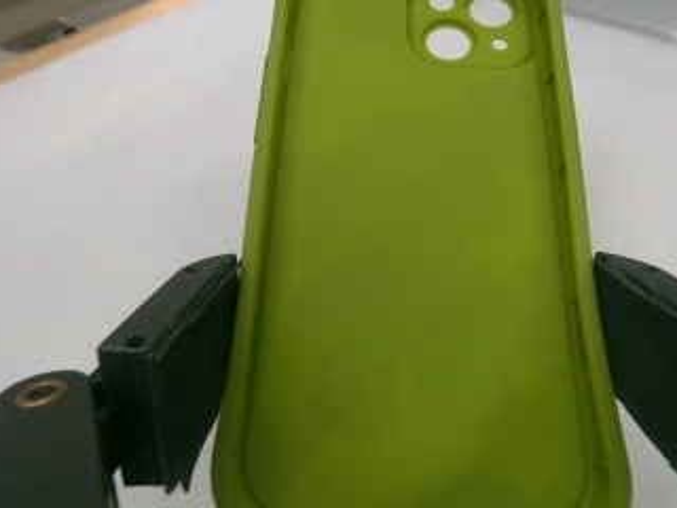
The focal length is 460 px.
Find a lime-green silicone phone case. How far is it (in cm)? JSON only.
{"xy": [417, 396], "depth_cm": 8.5}
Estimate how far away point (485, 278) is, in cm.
9.2
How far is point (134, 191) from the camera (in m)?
0.225
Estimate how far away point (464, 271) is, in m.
0.093
